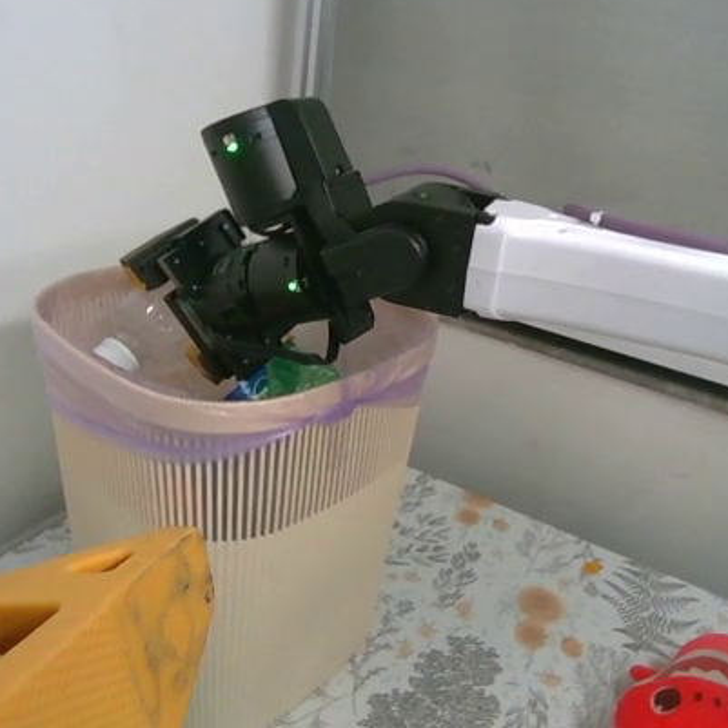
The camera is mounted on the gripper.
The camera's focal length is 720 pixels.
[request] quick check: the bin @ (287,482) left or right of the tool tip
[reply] Left.
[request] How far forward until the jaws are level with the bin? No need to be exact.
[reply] ~0.28 m.
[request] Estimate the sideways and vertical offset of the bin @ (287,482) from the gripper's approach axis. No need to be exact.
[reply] Left: 0.12 m, then down: 0.23 m.
